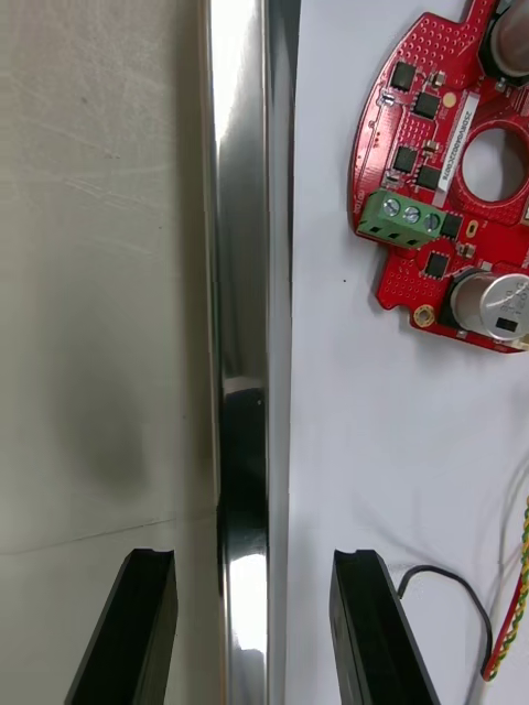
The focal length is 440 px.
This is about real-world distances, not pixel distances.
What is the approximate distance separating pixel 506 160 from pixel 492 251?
0.026m

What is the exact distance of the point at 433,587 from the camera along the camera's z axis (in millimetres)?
159

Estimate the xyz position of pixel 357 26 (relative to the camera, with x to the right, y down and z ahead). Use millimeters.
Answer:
(25, -80, 105)

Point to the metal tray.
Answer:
(243,274)

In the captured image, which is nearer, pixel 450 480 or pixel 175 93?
pixel 175 93

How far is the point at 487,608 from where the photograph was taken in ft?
0.553

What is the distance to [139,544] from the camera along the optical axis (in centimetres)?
12.6

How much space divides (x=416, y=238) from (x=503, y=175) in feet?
0.117

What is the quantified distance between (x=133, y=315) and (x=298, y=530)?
3.33 inches

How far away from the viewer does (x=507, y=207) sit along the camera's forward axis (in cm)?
12.5

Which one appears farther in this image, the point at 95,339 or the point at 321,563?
the point at 321,563

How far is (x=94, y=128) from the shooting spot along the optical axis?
97mm

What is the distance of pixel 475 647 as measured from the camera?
17.3 centimetres

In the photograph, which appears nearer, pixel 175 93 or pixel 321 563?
pixel 175 93

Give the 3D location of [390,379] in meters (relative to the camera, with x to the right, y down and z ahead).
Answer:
(0.041, 0.008, 0.132)

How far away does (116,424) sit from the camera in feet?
0.377

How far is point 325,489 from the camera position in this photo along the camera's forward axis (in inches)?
5.39
